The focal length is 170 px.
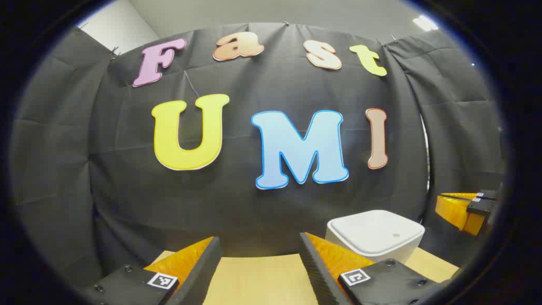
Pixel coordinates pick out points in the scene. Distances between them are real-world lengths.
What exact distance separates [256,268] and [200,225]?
0.310 meters

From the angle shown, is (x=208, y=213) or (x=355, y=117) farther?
(x=355, y=117)

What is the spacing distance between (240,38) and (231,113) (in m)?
0.507

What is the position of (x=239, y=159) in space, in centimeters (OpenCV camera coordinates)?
(-11.8, 3.0, 62.6)

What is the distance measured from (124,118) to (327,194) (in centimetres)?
103.0

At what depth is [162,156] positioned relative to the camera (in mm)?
577

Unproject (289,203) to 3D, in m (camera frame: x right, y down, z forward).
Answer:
(0.075, 0.224, 0.623)

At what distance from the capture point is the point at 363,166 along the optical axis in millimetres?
653

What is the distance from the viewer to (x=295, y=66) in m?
0.696

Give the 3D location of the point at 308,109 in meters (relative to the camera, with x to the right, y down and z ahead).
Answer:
(0.160, -0.209, 0.679)

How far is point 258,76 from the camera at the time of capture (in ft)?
2.201

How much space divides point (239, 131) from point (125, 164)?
22.55 inches

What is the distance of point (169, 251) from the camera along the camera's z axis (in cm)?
54.7

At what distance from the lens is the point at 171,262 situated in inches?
2.58

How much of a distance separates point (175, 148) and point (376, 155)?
2.839 feet

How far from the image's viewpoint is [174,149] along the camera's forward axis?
587 mm

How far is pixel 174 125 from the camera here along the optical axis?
599 millimetres

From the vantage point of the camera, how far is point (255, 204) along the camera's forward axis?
61.5cm

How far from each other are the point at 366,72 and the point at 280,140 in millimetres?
710

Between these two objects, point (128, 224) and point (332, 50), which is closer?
point (128, 224)
